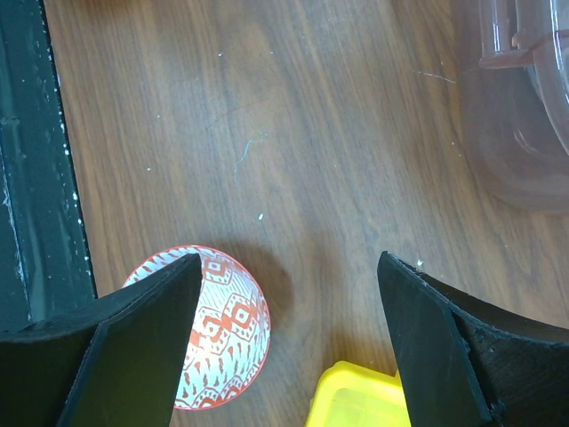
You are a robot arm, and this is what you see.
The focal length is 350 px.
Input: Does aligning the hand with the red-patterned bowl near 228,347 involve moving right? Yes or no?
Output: No
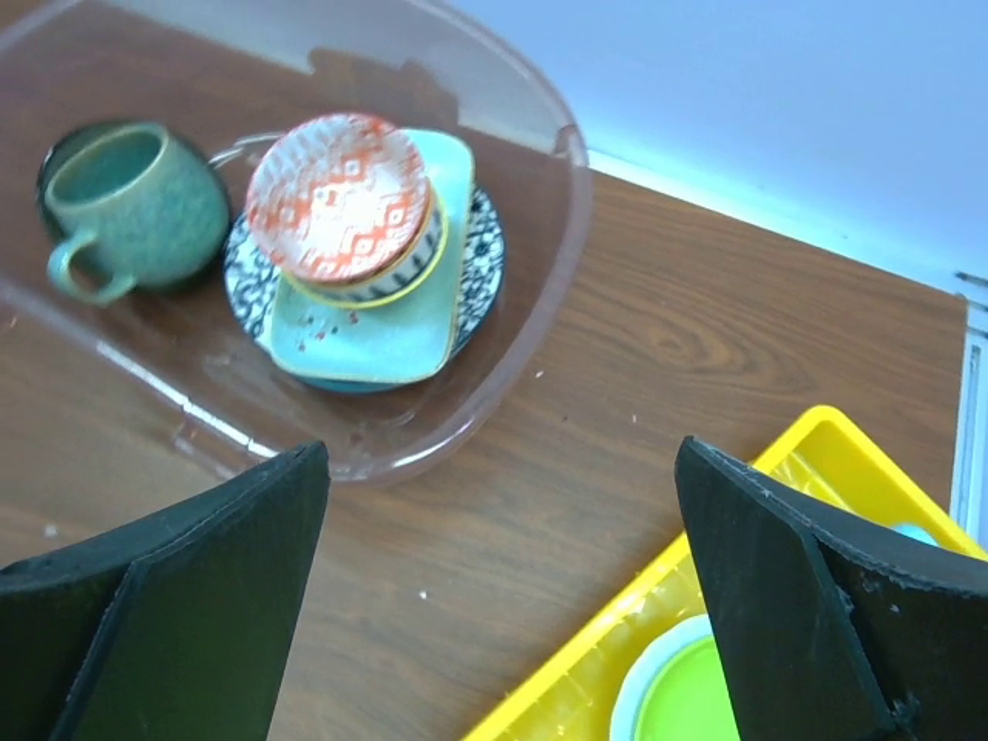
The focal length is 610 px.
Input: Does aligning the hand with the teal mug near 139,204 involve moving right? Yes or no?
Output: No
